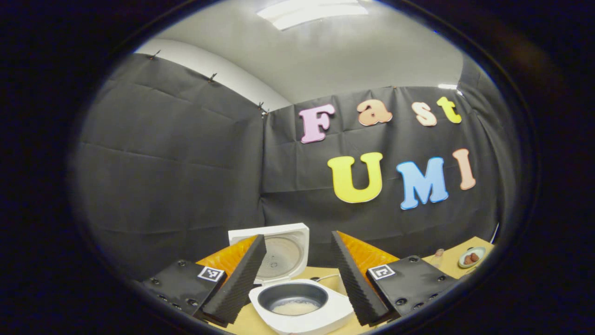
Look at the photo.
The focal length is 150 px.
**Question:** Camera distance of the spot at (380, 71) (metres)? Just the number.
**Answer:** 1.821

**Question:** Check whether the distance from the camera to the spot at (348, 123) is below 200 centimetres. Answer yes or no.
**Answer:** yes

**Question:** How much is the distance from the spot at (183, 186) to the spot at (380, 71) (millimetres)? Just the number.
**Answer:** 3220

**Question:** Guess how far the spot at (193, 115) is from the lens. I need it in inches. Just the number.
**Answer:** 28.3

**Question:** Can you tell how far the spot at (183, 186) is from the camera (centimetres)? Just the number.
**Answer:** 62.8

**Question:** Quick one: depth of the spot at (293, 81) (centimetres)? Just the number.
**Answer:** 249.0

